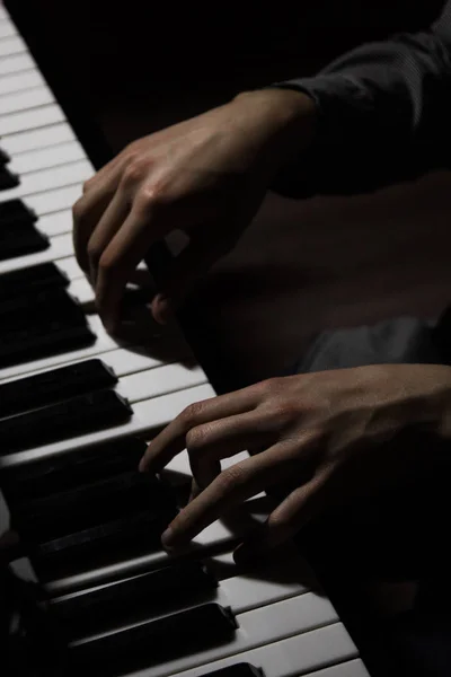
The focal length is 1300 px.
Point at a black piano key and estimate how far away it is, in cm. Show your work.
Pixel: (157, 640)
Endpoints: (71, 662), (236, 622)
Size in the image = sqrt((236 - 71)**2 + (662 - 622)**2) = 170 px
Actual size ~ 9.0 cm
Depth = focal length * actual size / size in the image = 1300 * 9.0 / 170 = 68.8 cm
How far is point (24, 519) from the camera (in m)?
0.72
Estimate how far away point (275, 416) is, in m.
0.72
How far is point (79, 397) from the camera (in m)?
0.78
